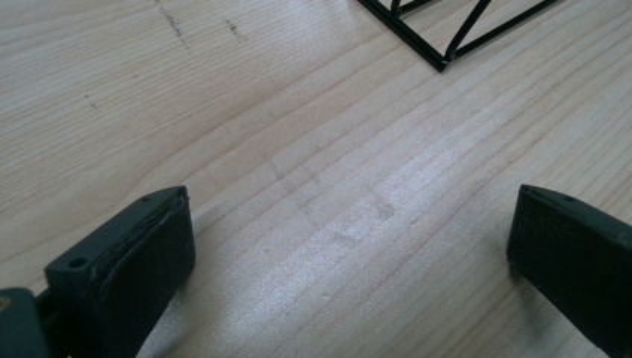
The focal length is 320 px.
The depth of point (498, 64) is 130 mm.
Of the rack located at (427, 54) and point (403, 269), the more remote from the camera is the rack located at (427, 54).
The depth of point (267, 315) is 90 mm.
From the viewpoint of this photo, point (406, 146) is 114 mm away.
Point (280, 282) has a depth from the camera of 94 mm.
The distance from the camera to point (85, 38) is 139 mm.
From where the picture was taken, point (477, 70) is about 129 mm away.
